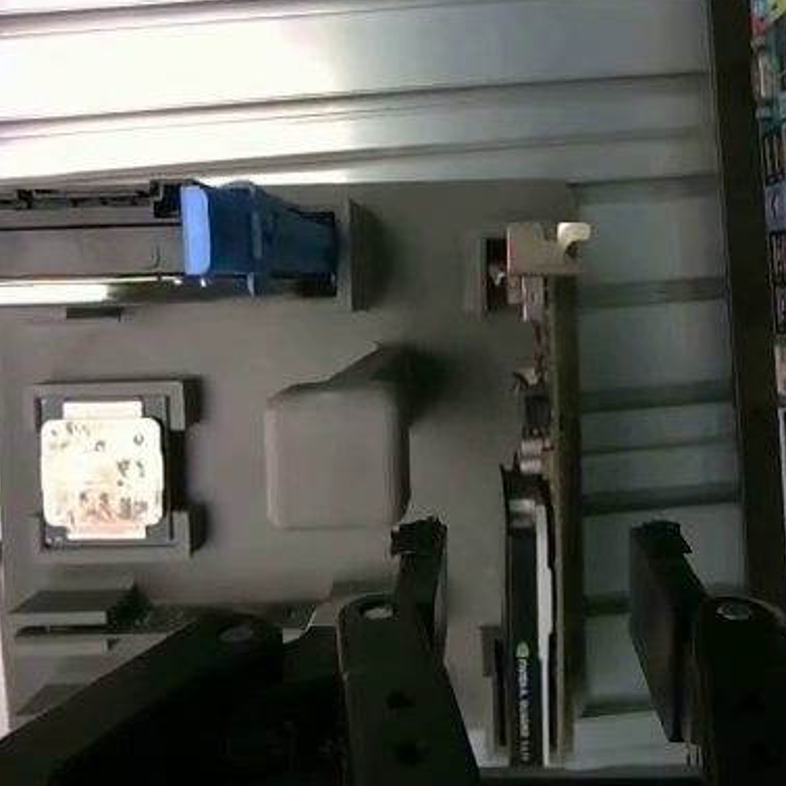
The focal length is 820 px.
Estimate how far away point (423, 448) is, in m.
0.309
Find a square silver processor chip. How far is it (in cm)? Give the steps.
Location: (105, 464)
Opposite edges: (102, 412), (102, 539)
Apparent size = 539 − 412 = 127 px
Actual size ≈ 4.6 cm
Distance = focal length × actual size / apparent size = 820 × 4.6 / 127 = 29.7 cm
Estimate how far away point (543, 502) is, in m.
0.236
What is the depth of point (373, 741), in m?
0.076
